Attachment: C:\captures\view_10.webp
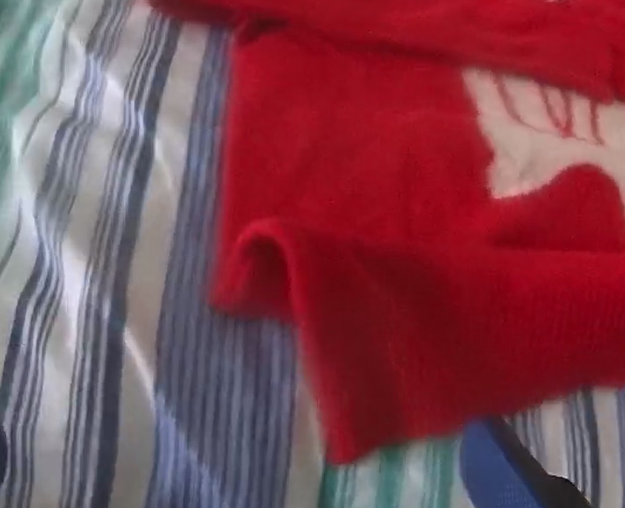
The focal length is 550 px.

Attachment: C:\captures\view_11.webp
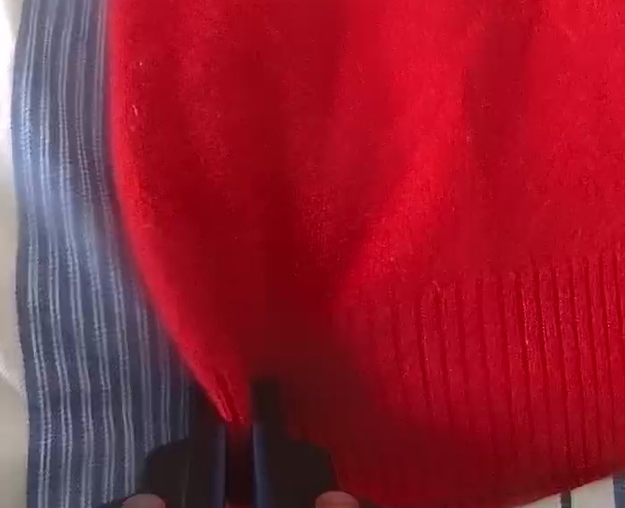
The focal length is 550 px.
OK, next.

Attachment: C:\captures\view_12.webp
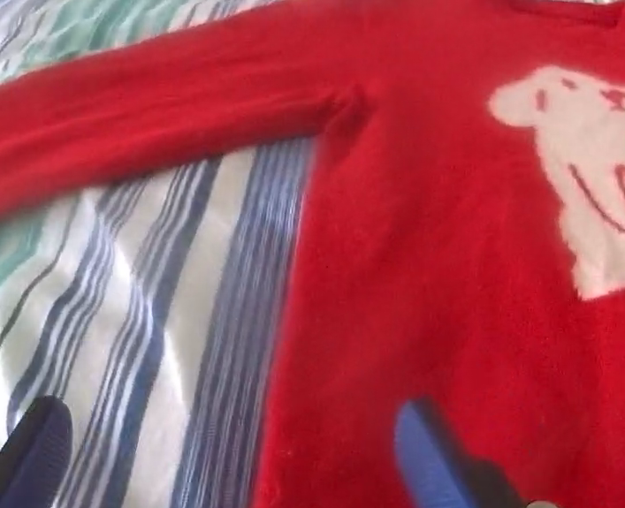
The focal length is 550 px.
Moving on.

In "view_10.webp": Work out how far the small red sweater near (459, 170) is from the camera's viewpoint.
Approximately 0.258 metres
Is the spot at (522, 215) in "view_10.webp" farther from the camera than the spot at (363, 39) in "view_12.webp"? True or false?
False
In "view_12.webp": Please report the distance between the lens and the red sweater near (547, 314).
Approximately 0.197 metres
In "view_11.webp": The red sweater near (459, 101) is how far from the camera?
Approximately 0.116 metres
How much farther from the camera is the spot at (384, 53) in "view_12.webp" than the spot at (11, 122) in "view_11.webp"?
0.211 metres
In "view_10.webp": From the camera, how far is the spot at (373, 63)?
Approximately 0.281 metres
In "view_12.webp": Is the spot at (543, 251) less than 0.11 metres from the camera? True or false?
False
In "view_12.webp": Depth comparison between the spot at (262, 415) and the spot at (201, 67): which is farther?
The spot at (201, 67)
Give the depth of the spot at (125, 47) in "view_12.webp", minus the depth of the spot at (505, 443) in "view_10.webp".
0.209 metres
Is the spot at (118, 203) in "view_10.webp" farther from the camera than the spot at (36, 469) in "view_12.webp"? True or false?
True
